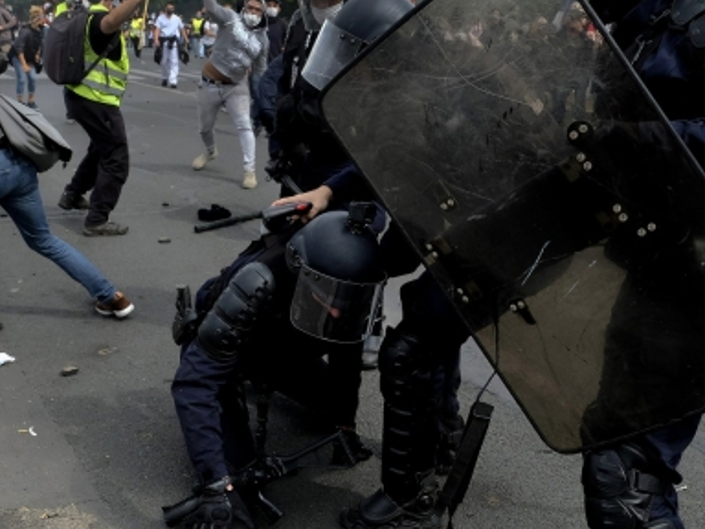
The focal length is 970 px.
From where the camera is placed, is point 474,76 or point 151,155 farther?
point 151,155

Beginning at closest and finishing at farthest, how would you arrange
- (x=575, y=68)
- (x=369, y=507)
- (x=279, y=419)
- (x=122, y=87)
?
(x=575, y=68) < (x=369, y=507) < (x=279, y=419) < (x=122, y=87)

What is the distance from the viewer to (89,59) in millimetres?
6552

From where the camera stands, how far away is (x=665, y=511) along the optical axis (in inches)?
88.6

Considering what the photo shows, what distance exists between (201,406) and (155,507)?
496 mm

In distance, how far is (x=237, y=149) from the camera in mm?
10437

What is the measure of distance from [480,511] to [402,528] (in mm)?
362

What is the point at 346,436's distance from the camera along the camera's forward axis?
132 inches

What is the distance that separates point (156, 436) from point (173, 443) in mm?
100

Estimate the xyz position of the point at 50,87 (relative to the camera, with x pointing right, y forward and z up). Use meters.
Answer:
(-5.31, 17.11, 3.12)

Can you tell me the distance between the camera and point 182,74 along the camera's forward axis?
22.0 m

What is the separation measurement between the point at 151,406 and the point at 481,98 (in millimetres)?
2331

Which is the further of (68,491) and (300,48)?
(300,48)

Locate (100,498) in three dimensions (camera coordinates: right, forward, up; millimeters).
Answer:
(-802, 3138, -743)

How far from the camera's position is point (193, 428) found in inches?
109

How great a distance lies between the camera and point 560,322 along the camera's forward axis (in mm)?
2034

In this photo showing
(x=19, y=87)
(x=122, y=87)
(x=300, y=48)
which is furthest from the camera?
(x=19, y=87)

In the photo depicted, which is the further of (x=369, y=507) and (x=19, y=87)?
(x=19, y=87)

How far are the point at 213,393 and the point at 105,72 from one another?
168 inches

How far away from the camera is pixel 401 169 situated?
2161 millimetres

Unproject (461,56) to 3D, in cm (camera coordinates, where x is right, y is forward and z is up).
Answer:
(23, 200, 44)

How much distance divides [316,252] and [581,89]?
98 cm

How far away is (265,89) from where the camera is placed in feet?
20.4
